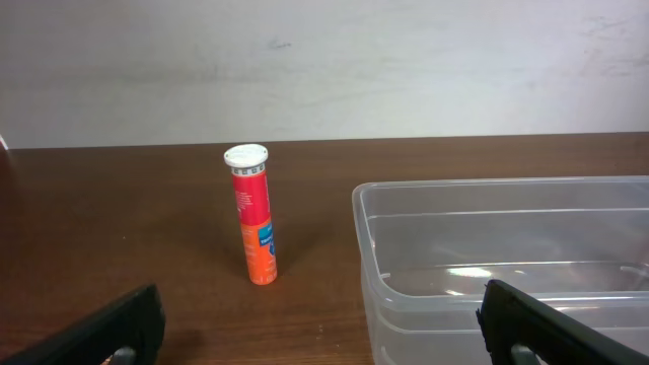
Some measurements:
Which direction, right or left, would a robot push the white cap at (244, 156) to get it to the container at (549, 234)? right
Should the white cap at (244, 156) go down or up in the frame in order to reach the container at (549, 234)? down
